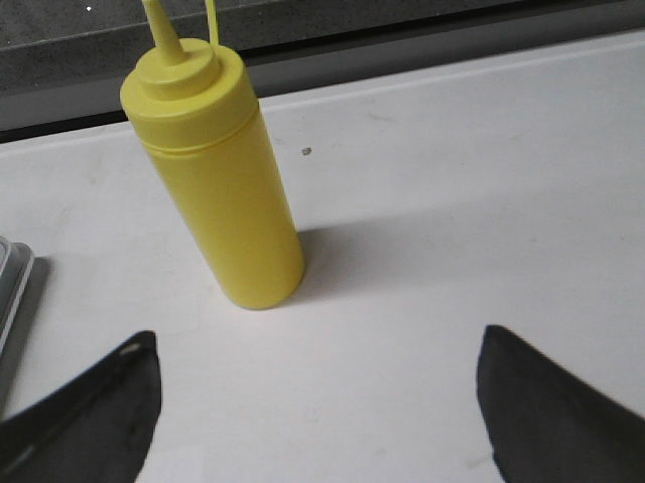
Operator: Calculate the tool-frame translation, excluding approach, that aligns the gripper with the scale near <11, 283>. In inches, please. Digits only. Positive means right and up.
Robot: -8.9, -3.6
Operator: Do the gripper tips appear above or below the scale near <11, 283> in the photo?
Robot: below
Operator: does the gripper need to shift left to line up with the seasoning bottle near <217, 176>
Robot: yes
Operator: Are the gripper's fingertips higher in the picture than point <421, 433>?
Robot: yes
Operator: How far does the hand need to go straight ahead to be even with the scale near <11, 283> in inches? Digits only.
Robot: 9.0
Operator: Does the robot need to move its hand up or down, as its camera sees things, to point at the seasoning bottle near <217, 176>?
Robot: up
